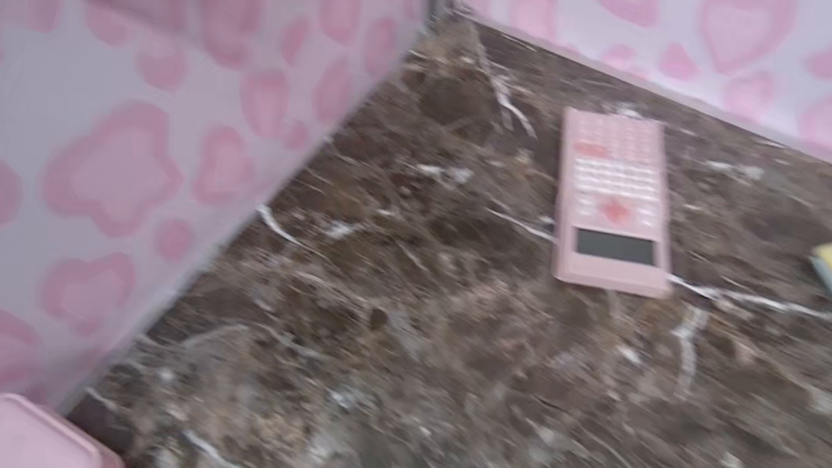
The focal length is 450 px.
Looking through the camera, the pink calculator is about 0.35 m away.
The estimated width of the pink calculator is 0.09 m.
